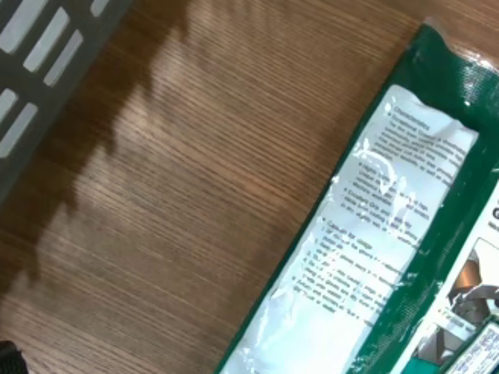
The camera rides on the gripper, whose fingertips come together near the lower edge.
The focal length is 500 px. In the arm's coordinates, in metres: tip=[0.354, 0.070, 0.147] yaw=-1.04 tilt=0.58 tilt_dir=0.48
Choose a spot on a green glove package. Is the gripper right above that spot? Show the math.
Green glove package: pixel (448, 231)
Spot straight below the gripper: (274, 302)
Gap right in the image ≈ 0.083 m
Gap up in the image ≈ 0.034 m
Image right, in the arm's axes = (cos(yaw), sin(yaw)) = (cos(-1.04), sin(-1.04)) = (0.506, -0.862)
Image up, in the arm's axes = (-sin(yaw), cos(yaw)) = (0.862, 0.506)
Move = gap right · image right + gap up · image up = 0.083 · (0.506, -0.862) + 0.034 · (0.862, 0.506) = (0.071, -0.054) m
Target = tip + move = (0.354, 0.070) + (0.071, -0.054) = (0.425, 0.016) m
Length of the move = √(0.071² + (-0.054)²) = 0.089 m
Lined up (within 0.02 m)? 0.089 ≥ 0.02, so no
